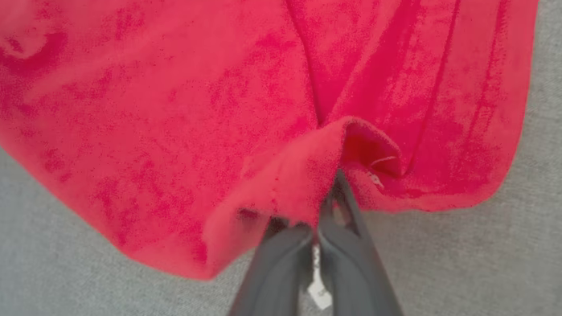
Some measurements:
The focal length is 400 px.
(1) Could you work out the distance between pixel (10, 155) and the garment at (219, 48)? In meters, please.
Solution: 0.131 m.
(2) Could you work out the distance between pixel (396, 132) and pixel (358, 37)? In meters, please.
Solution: 0.046 m.
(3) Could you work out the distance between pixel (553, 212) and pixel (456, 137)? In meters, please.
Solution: 0.045 m.
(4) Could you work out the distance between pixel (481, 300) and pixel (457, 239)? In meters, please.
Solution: 0.024 m.
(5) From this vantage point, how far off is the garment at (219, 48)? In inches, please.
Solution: 7.6 in.
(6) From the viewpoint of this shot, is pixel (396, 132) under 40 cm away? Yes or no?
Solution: Yes.
